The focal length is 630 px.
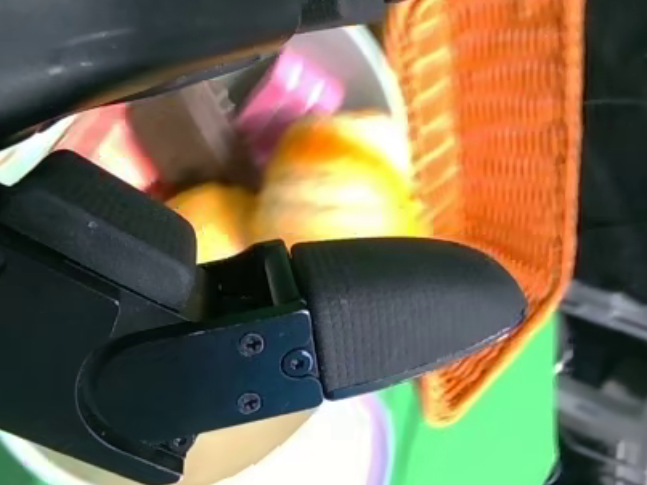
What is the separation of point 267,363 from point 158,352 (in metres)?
0.013

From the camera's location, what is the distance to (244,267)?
0.288 ft

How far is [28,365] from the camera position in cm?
7.2

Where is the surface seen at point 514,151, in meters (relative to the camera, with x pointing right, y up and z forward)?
(0.143, 0.068, 0.468)

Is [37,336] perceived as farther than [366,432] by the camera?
No

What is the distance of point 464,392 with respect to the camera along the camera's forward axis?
0.438m

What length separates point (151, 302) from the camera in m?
0.076

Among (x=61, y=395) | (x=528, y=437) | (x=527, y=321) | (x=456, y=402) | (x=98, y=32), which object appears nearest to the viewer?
(x=98, y=32)

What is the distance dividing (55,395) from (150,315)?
0.047 feet

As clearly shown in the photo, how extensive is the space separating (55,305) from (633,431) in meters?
1.465

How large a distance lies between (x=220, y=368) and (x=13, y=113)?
3.9cm

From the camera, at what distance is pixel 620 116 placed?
2.911ft

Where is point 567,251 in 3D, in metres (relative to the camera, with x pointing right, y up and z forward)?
(0.191, -0.007, 0.492)

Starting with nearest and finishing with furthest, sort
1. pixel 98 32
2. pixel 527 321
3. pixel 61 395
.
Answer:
pixel 98 32 → pixel 61 395 → pixel 527 321

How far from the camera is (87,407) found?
0.252ft

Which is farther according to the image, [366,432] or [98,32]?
[366,432]

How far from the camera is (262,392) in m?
0.080

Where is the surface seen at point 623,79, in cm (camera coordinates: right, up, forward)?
(41.5, 22.5, 85.5)

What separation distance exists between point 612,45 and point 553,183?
19.30 inches

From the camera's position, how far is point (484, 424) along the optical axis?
66.7 centimetres

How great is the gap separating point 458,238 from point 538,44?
0.171 meters

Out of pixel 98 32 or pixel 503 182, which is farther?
pixel 503 182

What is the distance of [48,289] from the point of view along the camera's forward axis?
0.070 m
